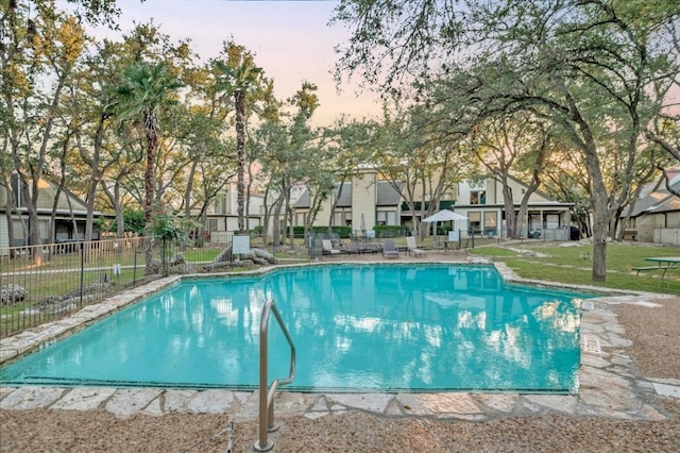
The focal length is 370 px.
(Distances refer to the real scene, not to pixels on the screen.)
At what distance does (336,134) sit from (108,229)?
1874 centimetres

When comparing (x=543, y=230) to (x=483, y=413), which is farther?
(x=543, y=230)

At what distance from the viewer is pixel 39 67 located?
13.7 metres

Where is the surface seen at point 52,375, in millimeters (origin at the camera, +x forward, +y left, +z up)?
(4922, 3825, -1987)

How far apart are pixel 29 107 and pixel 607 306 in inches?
817

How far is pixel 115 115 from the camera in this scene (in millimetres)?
15039

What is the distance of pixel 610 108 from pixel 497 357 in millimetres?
9727

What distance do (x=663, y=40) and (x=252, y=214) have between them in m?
40.0

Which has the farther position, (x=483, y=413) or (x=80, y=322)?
(x=80, y=322)

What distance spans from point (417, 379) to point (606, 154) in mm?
26285

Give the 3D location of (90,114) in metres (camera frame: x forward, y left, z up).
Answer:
(16.22, 10.93, 4.92)

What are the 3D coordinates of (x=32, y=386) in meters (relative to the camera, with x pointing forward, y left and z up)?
(4.23, 3.52, -1.83)

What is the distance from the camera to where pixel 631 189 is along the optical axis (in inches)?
1325

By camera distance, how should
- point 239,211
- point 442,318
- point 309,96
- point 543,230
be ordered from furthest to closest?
1. point 543,230
2. point 309,96
3. point 239,211
4. point 442,318

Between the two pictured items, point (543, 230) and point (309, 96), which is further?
point (543, 230)

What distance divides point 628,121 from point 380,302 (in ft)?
33.0

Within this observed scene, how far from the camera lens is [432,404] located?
11.8 feet

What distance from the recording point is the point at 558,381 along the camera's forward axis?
4777 millimetres

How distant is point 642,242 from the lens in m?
26.2

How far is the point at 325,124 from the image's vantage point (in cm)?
2216

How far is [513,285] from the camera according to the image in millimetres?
11305

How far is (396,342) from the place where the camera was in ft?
21.5

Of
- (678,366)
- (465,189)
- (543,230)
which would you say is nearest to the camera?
(678,366)
